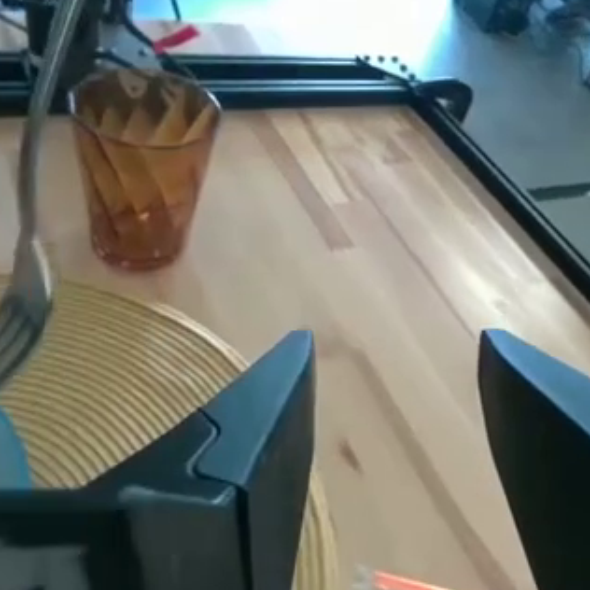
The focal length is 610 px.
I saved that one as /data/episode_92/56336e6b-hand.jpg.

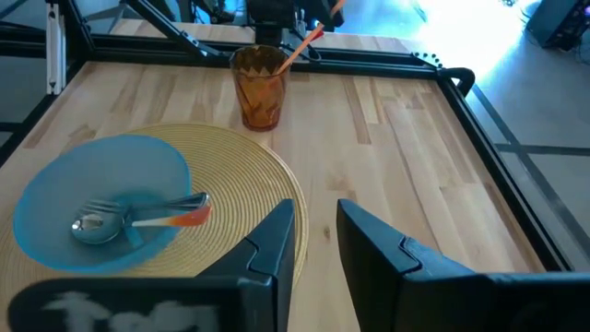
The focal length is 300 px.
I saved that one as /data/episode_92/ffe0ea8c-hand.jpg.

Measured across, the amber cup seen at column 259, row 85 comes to 7.1 centimeters.
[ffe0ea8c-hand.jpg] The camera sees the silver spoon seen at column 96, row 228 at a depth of 34.0 centimeters.
